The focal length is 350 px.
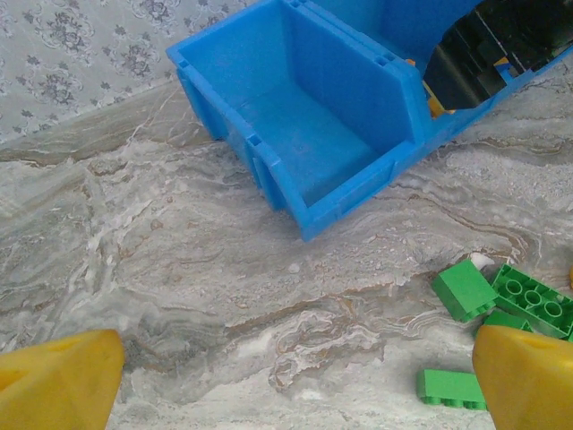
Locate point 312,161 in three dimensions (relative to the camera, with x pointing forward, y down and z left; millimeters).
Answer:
(411, -63, -25)

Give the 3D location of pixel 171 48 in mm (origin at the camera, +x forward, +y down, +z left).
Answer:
(372, -178, 127)

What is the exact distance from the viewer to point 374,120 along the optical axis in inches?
14.64

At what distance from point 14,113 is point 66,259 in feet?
0.843

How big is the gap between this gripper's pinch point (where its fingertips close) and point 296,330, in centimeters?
24.2

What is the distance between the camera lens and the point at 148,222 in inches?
15.75

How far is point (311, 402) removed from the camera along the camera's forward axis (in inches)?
11.53

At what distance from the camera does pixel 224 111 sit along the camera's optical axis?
31.7 cm

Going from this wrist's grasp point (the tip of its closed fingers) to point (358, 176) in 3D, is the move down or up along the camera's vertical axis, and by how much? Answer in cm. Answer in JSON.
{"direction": "up", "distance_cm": 7.1}

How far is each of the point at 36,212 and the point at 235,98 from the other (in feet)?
0.926

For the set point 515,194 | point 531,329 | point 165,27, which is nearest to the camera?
point 531,329

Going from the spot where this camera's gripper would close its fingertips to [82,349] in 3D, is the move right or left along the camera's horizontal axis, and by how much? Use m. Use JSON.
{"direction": "left", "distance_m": 0.048}

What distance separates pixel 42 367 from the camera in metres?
0.070

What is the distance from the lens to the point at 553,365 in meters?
0.067

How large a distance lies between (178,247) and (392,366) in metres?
0.243

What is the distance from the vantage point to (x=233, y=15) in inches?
15.18

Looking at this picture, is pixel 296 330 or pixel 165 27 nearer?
pixel 296 330

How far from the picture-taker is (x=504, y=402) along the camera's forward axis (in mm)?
80

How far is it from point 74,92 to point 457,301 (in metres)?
0.552

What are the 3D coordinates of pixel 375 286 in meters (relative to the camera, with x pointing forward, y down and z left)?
(0.335, 0.067, -0.081)

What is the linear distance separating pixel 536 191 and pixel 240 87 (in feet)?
1.178

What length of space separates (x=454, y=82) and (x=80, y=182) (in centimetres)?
43.6

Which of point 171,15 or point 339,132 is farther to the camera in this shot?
point 171,15

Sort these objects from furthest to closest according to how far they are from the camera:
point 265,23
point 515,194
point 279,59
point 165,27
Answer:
point 165,27, point 279,59, point 265,23, point 515,194

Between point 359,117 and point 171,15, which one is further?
point 171,15

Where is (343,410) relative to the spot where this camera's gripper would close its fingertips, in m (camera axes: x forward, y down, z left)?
(0.194, 0.126, -0.042)

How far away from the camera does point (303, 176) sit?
15.85 inches
